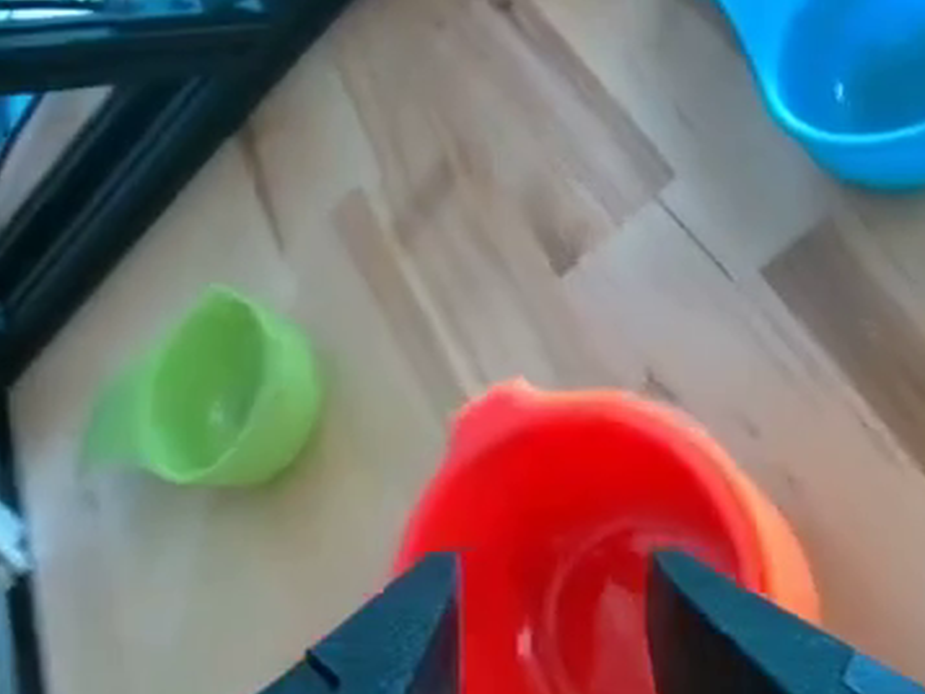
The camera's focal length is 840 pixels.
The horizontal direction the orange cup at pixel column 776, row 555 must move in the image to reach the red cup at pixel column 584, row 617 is left.
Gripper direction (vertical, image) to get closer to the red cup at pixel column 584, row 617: down.
